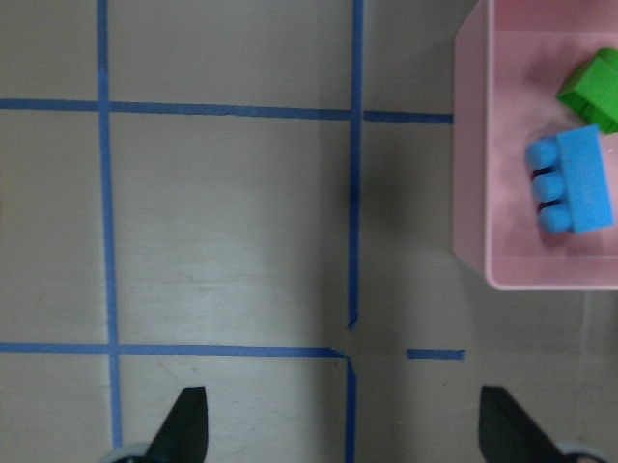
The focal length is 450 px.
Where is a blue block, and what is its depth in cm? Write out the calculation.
Position in the image: (572, 182)
Edge pixels: (560, 133), (580, 233)
Size in the image = √((580 − 560)² + (233 − 133)²) = 102 px
Physical size ≈ 9.3 cm
Distance from the camera = focal length × physical size / size in the image = 450 × 9.3 / 102 = 41.0 cm
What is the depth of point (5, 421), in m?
0.455
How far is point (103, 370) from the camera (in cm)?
45.2
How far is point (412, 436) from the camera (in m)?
0.467
